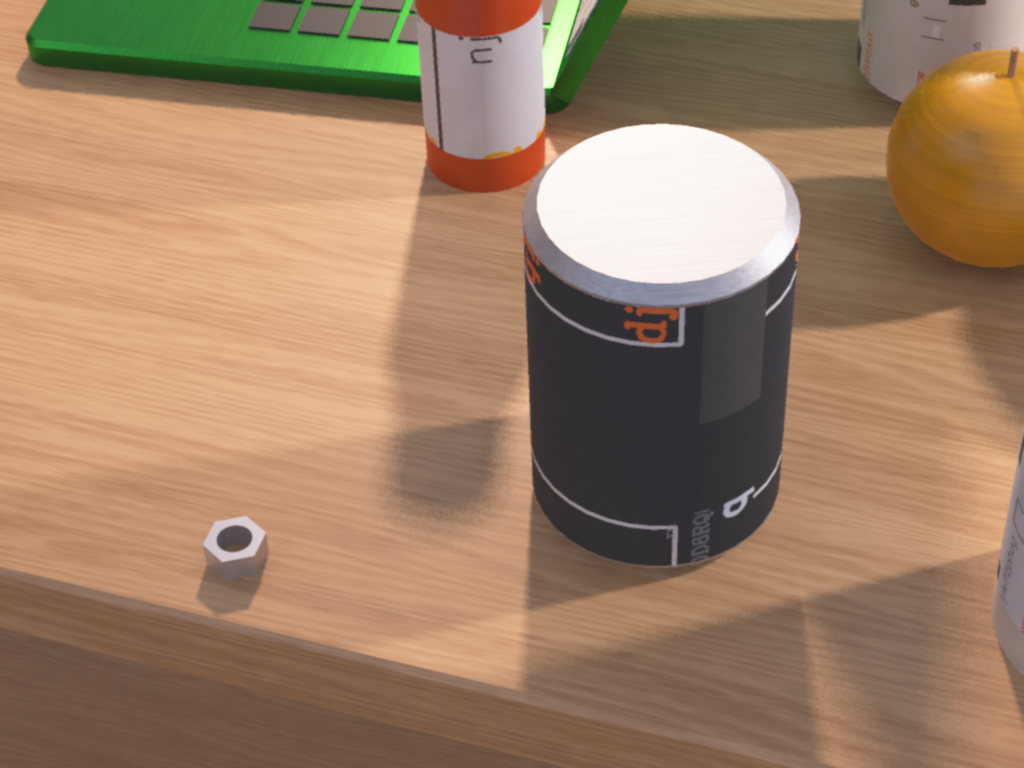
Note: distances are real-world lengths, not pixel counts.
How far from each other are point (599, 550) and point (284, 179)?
211 mm

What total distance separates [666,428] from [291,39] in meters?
0.287

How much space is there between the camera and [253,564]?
630mm

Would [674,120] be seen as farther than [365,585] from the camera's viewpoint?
Yes

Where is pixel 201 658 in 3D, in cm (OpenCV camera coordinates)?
(-9.1, 8.0, 63.5)

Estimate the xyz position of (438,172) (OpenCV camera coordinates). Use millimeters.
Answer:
(-26, -74, 760)

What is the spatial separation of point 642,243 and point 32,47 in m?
0.336

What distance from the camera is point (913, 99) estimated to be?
69.8 cm

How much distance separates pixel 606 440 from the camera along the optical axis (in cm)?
59.4

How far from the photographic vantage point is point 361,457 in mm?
666

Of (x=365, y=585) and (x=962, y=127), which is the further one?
(x=962, y=127)

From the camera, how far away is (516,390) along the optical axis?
685 mm

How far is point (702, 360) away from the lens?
1.868 ft

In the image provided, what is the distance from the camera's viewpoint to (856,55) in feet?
2.646

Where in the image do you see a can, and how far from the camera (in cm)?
[658, 341], 56.3 cm

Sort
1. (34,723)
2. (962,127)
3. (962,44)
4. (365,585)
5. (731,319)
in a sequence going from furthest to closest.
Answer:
(34,723), (962,44), (962,127), (365,585), (731,319)

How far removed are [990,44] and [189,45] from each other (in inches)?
11.39

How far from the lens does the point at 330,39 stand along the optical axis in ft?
2.637
